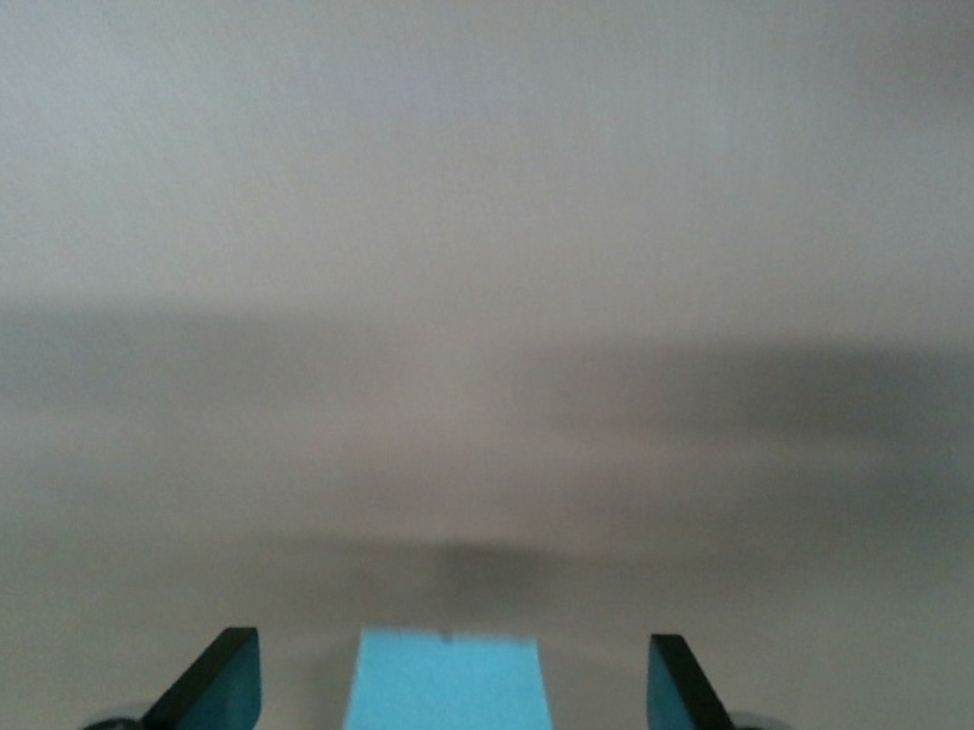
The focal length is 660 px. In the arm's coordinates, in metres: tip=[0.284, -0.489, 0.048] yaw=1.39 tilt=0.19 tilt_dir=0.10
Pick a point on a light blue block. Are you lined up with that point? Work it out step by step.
Light blue block: at (451, 725)
Where the gripper would land: (455, 666)
Error right in the image: about -0.001 m
Error up in the image: about -0.003 m
Image right, in the arm's axes = (cos(yaw), sin(yaw)) = (cos(1.39), sin(1.39)) = (0.180, 0.984)
Image up, in the arm's axes = (-sin(yaw), cos(yaw)) = (-0.984, 0.180)
Move = error right * image right + error up * image up = -0.001 * (0.180, 0.984) + (-0.003) * (-0.984, 0.180) = (0.003, -0.002) m
Target = tip + move = (0.284, -0.489) + (0.003, -0.002) = (0.287, -0.491) m
Distance to move = sqrt(0.003^2 + (-0.002)^2) = 0.004 m
Lined up (within 0.02 m)? 0.004 < 0.02, so yes
